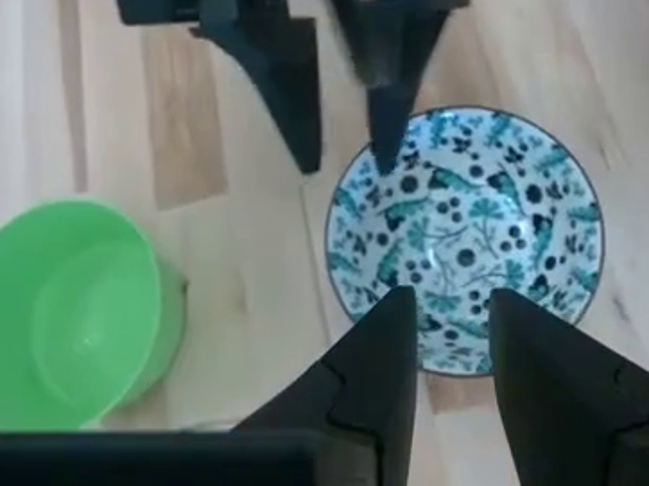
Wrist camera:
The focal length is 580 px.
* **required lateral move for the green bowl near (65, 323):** left
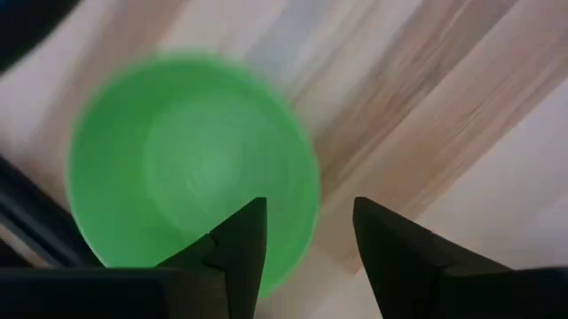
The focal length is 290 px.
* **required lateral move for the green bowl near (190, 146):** left
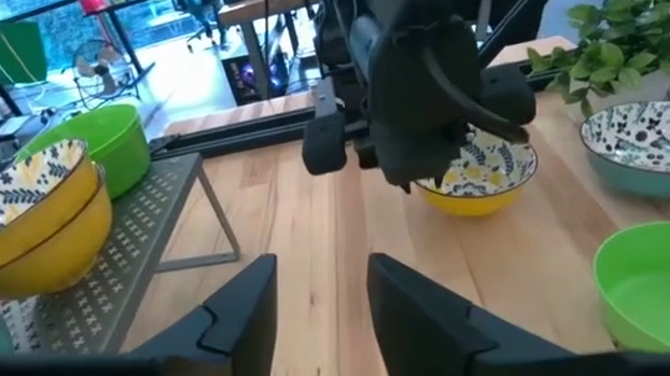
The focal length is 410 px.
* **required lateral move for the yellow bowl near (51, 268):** left
